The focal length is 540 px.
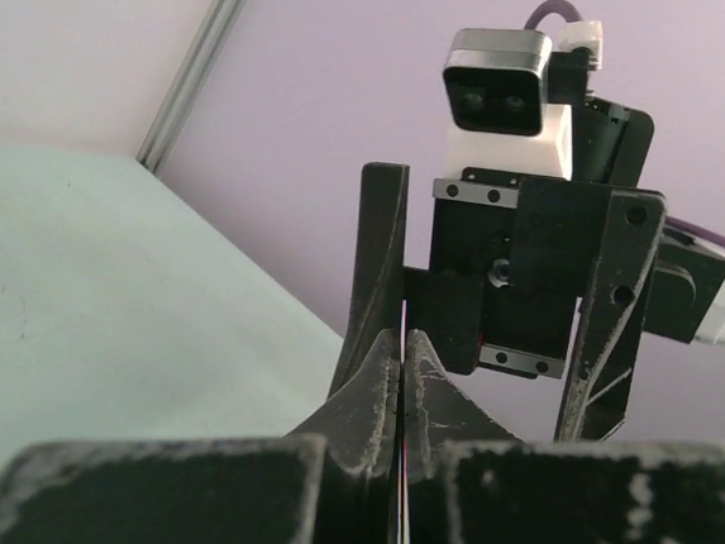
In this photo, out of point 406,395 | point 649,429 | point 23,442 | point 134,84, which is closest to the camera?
point 406,395

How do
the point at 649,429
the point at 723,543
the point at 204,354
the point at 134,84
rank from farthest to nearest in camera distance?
1. the point at 134,84
2. the point at 649,429
3. the point at 204,354
4. the point at 723,543

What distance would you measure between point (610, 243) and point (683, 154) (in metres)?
0.52

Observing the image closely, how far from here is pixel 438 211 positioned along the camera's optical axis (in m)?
0.26

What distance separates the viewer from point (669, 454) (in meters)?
0.03

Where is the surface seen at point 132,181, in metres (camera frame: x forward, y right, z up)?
(0.807, -0.326, 0.129)

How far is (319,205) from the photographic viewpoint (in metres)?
0.81

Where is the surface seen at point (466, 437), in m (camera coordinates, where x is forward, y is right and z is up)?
(0.077, 0.015, -0.024)

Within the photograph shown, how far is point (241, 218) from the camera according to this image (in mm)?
870

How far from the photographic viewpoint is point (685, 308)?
291 millimetres

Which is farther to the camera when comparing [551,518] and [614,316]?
[614,316]

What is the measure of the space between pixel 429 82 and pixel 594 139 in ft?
1.58

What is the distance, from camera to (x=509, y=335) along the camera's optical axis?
0.26 meters

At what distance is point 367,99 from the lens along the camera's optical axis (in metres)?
0.76

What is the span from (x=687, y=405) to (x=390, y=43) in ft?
2.01

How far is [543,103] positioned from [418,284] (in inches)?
3.90

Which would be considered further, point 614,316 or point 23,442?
point 23,442

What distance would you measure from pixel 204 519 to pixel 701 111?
730 millimetres

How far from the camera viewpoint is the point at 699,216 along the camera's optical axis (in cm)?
61.9

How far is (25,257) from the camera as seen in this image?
0.55m

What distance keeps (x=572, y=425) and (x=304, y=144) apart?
68.8 centimetres

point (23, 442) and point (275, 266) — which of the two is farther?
point (275, 266)

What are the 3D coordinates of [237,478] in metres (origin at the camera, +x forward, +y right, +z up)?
(0.033, -0.007, -0.012)
